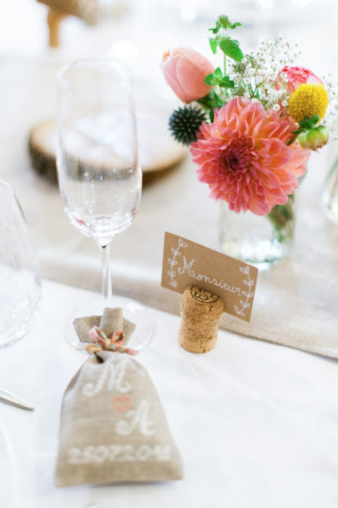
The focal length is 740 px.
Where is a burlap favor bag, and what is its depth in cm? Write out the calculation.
Location: (113, 419)
Edge pixels: (105, 311), (120, 481)
Size in pixels = √((120 - 105)² + (481 - 311)²) = 171 px
True size ≈ 12.0 cm
Depth = focal length · true size / size in pixels = 740 · 12.0 / 171 = 51.9 cm
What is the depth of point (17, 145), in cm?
93.6
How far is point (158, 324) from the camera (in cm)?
65.5
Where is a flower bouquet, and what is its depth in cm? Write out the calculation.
Location: (249, 133)
Edge pixels: (224, 16), (269, 264)
Size in pixels = √((269 - 224)² + (264 - 16)²) = 252 px
True size ≈ 20.2 cm
Depth = focal length · true size / size in pixels = 740 · 20.2 / 252 = 59.3 cm
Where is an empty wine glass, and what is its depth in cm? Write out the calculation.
Location: (100, 163)
Edge pixels: (88, 62), (140, 340)
Size in pixels = √((140 - 88)² + (340 - 62)²) = 283 px
True size ≈ 21.5 cm
Depth = focal length · true size / size in pixels = 740 · 21.5 / 283 = 56.2 cm
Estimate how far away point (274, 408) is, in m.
0.572
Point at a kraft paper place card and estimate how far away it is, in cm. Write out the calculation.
Location: (209, 274)
Edge pixels: (163, 250), (253, 297)
Size in pixels = √((253 - 163)² + (297 - 250)²) = 102 px
True size ≈ 8.2 cm
Depth = focal length · true size / size in pixels = 740 · 8.2 / 102 = 59.5 cm
